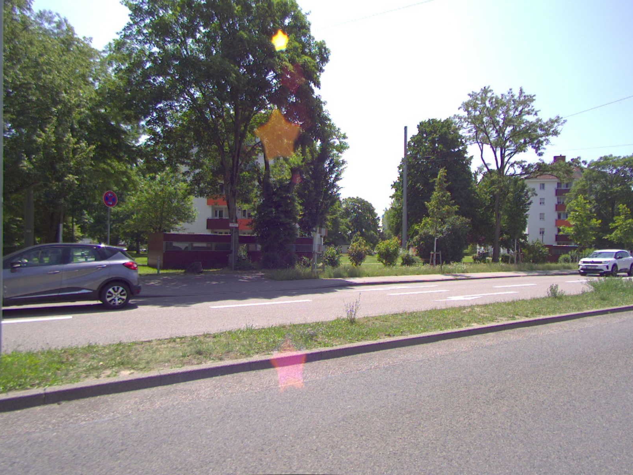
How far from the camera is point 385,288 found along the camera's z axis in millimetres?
14022

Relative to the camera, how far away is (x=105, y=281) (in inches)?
354

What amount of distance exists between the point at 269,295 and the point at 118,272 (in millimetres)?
4249

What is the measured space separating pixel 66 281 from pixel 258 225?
52.6ft

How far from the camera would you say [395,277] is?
18.5 metres

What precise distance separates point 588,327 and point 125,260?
9977 mm

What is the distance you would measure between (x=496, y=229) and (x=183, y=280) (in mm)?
30210

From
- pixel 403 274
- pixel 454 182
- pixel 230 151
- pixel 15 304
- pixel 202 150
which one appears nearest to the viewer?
pixel 15 304

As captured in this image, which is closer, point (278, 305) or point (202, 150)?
point (278, 305)

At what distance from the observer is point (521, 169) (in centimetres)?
3394

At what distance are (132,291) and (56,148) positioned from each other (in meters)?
7.48

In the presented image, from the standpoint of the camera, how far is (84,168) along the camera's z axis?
43.3 ft

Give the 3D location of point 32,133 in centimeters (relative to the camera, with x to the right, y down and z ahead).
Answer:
(-1169, -412, 1550)

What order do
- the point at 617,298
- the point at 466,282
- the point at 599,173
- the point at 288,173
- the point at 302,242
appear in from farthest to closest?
1. the point at 599,173
2. the point at 302,242
3. the point at 288,173
4. the point at 466,282
5. the point at 617,298

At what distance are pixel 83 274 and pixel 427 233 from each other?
2590 centimetres

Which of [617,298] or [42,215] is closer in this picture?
[617,298]

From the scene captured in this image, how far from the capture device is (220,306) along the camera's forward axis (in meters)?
9.01

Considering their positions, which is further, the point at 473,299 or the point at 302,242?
the point at 302,242

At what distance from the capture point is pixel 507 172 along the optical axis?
32229 millimetres

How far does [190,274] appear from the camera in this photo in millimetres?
17561

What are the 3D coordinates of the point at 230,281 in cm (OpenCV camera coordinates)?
(-343, 168, 1526)

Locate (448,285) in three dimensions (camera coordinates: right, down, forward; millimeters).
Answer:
(5143, 1794, 15471)

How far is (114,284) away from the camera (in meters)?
9.12
